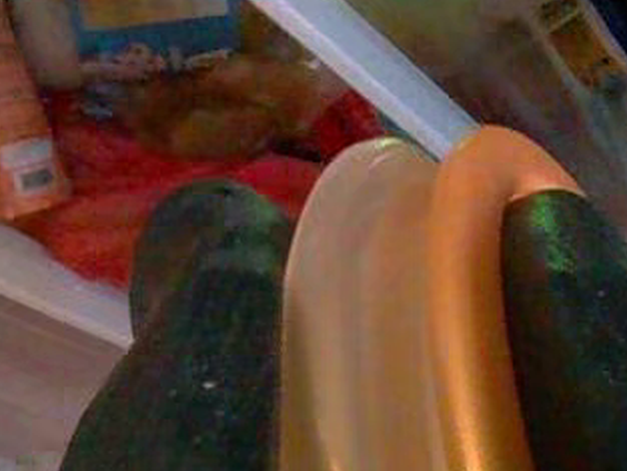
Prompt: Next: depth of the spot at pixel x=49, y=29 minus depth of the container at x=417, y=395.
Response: 31.7 cm.

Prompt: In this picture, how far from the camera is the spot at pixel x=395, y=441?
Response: 7.1 cm.

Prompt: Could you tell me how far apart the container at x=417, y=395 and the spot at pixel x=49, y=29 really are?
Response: 36.3 cm.

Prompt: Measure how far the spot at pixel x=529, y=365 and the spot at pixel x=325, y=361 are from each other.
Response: 1.9 cm.

